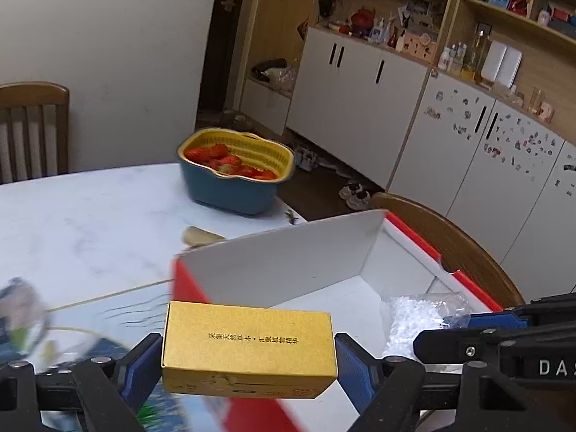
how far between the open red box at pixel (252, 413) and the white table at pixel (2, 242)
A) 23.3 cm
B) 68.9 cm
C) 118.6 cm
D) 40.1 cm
D) 40.1 cm
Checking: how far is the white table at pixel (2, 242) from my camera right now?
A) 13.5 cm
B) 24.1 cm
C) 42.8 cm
C) 42.8 cm
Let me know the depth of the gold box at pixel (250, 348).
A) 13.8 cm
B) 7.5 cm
A) 13.8 cm
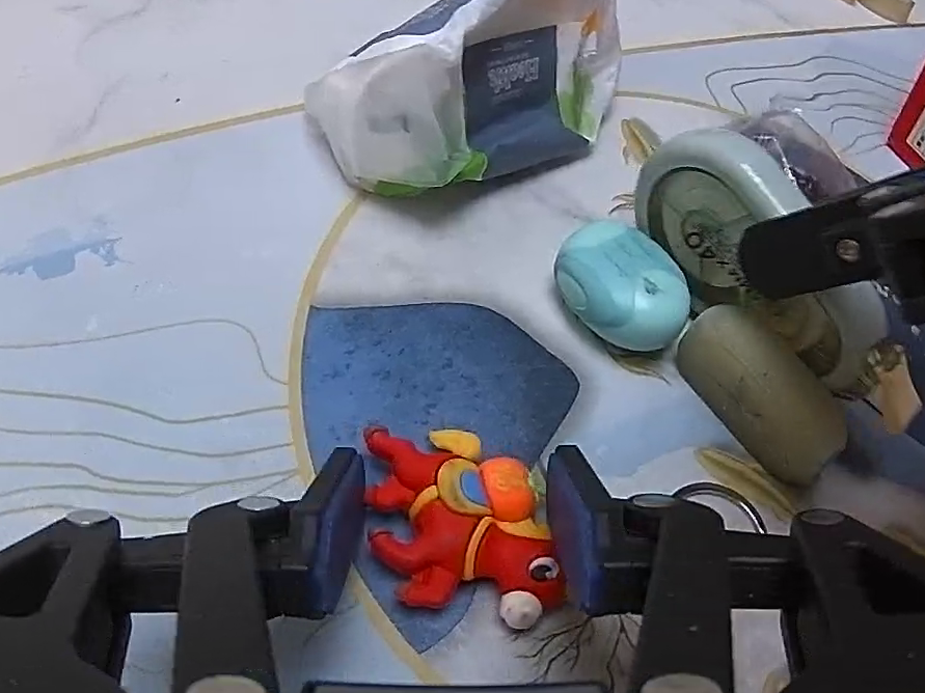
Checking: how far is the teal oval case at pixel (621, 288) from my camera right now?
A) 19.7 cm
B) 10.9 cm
A) 19.7 cm
